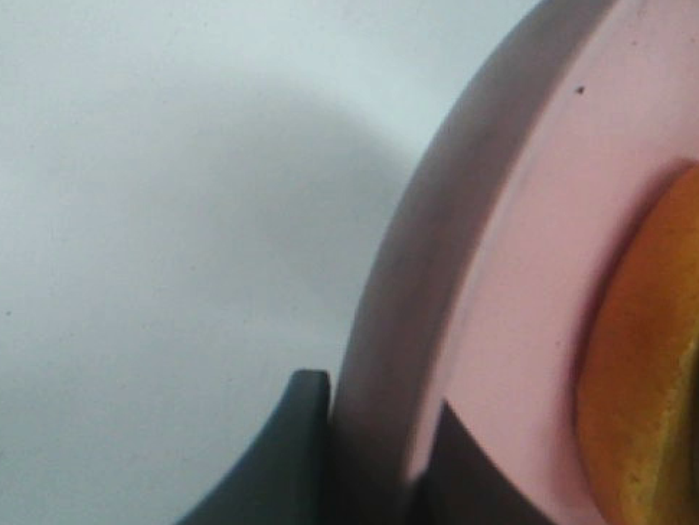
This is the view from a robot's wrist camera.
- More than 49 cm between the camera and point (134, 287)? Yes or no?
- no
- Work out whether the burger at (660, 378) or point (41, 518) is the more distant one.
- point (41, 518)
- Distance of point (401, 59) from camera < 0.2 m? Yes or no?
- no
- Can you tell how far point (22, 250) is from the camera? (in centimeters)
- 22.7 cm
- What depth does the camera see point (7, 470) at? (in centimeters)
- 24.2 cm
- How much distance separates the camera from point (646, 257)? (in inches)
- 5.9 in
